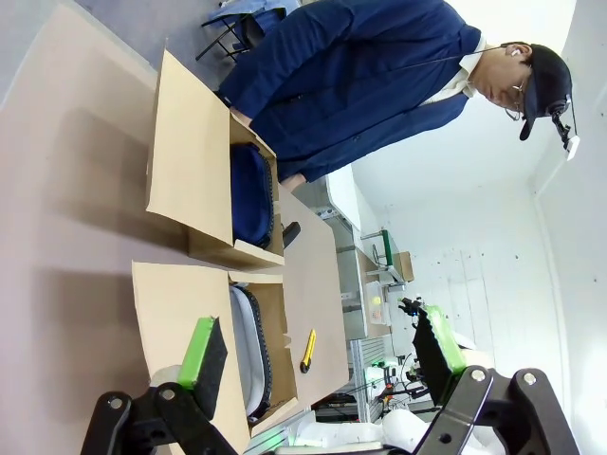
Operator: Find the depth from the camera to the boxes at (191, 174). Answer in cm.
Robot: 41.4 centimeters from the camera.
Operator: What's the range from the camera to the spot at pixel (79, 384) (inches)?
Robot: Somewhere near 11.4 inches.
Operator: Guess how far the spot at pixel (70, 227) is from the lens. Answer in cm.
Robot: Somewhere near 32.4 centimeters.
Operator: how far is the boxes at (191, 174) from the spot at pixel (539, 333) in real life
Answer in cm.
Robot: Close to 366.5 centimeters.
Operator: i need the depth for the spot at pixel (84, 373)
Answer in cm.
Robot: The depth is 30.0 centimeters.
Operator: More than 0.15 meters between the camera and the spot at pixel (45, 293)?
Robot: Yes.
